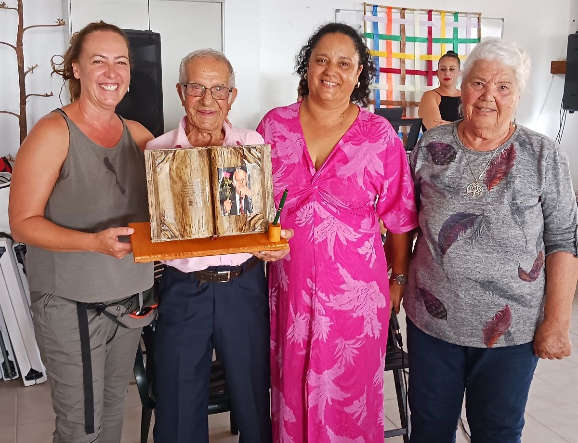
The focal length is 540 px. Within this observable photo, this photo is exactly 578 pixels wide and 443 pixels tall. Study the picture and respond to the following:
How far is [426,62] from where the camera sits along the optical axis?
5.68 m

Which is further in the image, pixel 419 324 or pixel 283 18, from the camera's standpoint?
pixel 283 18

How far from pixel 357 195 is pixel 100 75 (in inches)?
33.0

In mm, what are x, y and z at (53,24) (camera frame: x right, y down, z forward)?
(-1798, -1501, 4109)

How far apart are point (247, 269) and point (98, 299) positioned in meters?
0.45

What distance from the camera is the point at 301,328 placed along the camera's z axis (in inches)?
69.7

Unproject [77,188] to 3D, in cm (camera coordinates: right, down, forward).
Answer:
(-58, -9, 148)

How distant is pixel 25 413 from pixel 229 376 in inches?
57.1

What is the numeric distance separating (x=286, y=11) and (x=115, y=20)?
176cm

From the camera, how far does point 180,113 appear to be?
4156mm

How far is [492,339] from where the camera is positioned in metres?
1.53

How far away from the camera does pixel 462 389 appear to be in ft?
5.48

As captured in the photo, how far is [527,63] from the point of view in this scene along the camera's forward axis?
1.53 meters

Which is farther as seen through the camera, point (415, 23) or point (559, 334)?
point (415, 23)

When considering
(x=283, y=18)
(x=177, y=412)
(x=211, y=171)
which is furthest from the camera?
(x=283, y=18)

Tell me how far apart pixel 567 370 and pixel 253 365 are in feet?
7.02

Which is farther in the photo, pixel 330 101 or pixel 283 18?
pixel 283 18

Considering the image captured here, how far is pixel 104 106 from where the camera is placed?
1.55 m

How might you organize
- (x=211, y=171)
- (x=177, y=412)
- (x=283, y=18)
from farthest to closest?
1. (x=283, y=18)
2. (x=177, y=412)
3. (x=211, y=171)

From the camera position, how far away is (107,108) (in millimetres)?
1558

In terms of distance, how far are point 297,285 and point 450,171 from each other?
1.95 feet

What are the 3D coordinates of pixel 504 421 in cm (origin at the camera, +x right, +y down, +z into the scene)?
(62, 58, 156)

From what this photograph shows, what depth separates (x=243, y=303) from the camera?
1.70 m
